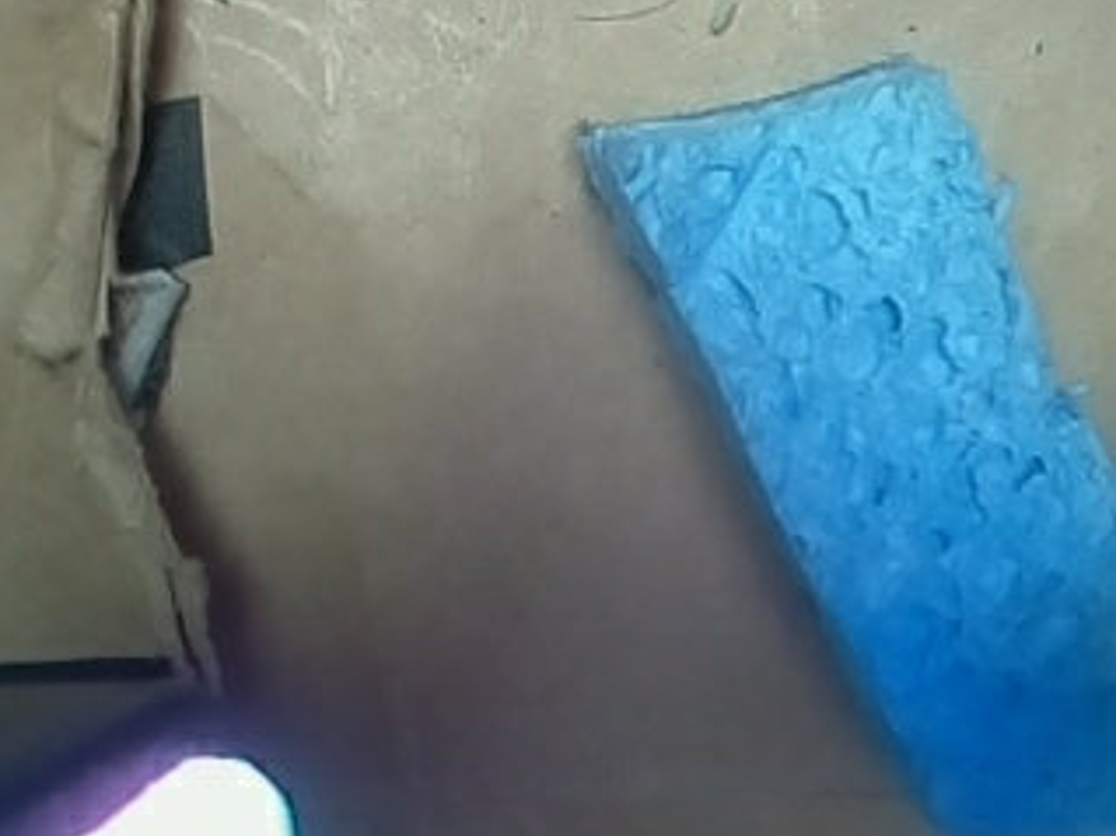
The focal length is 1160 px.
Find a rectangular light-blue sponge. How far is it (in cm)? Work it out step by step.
Pixel: (816, 232)
Edges: (782, 527), (1059, 384)
Size in the image = √((1059 − 782)² + (527 − 384)²) = 312 px
Actual size ≈ 2.3 cm
Depth = focal length × actual size / size in the image = 1160 × 2.3 / 312 = 8.6 cm
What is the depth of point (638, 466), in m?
0.101
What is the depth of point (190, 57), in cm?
9.5
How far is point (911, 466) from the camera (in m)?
0.087
